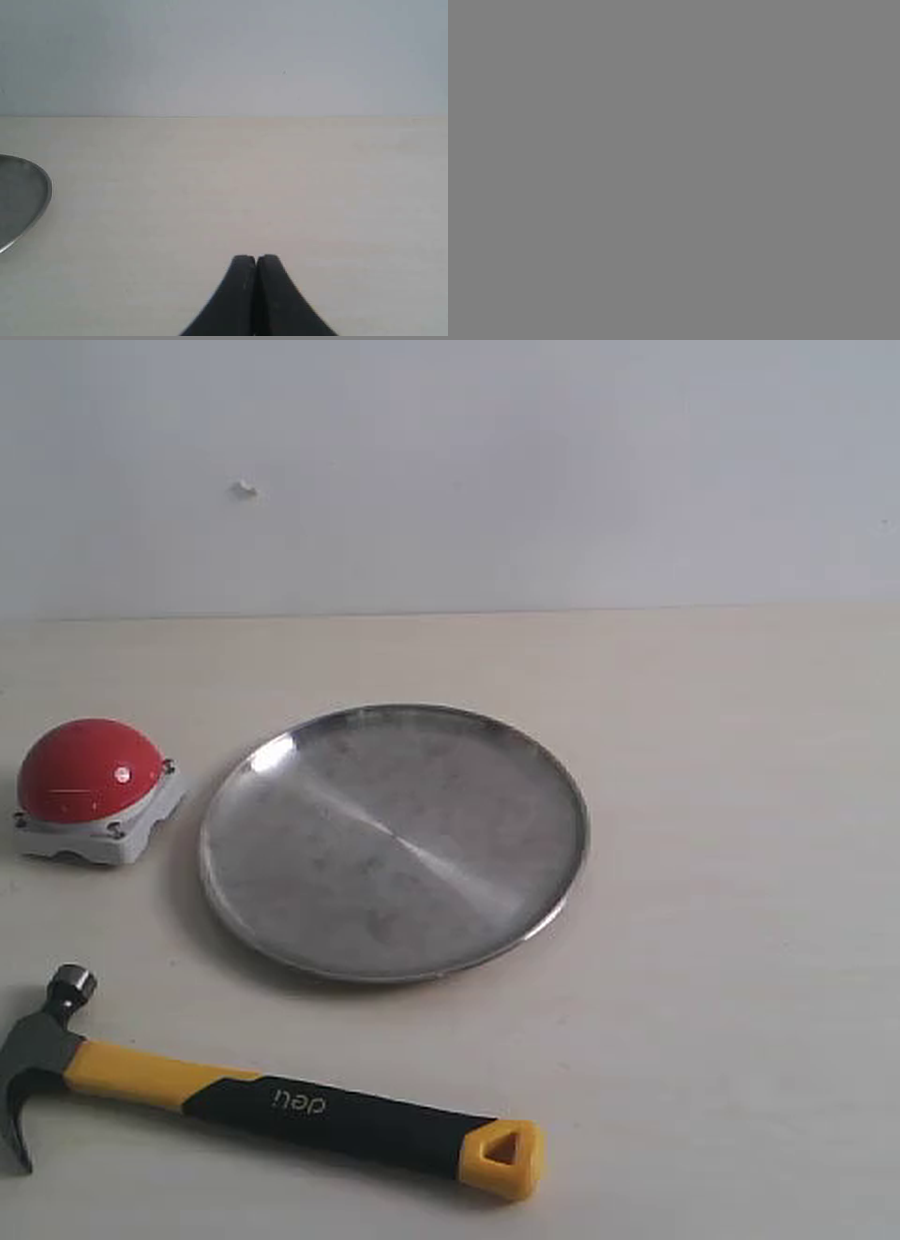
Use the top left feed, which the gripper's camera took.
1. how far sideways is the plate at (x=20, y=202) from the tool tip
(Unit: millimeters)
left 255 millimeters
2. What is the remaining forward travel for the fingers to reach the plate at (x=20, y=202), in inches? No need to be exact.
about 12 inches
